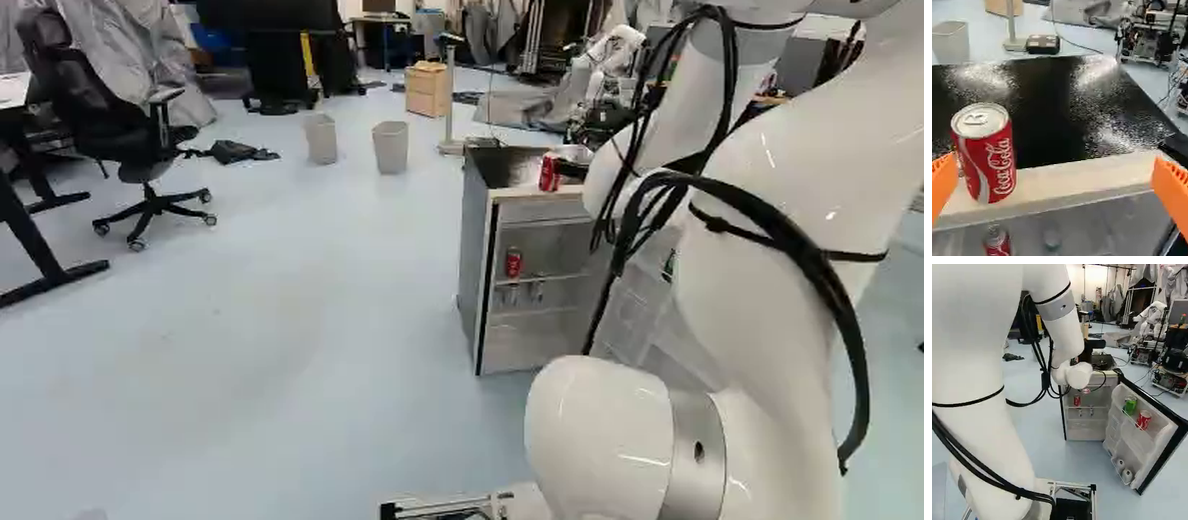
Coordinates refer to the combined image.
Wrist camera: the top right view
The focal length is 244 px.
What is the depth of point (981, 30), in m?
3.169
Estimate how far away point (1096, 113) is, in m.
0.424
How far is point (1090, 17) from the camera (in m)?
3.288
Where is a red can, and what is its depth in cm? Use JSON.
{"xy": [984, 156], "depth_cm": 24.3}
